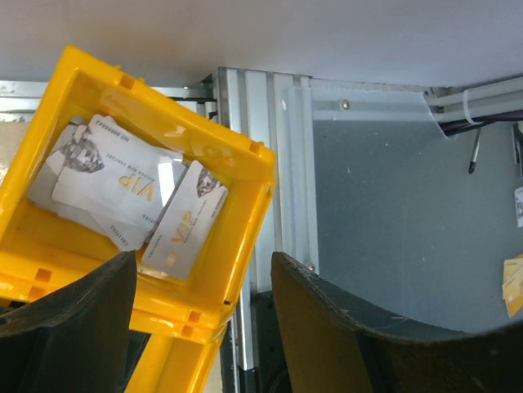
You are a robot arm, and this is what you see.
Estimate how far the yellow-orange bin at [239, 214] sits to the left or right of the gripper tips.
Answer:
2.6 centimeters to the right
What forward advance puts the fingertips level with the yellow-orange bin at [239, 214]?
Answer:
roughly 10.2 centimeters
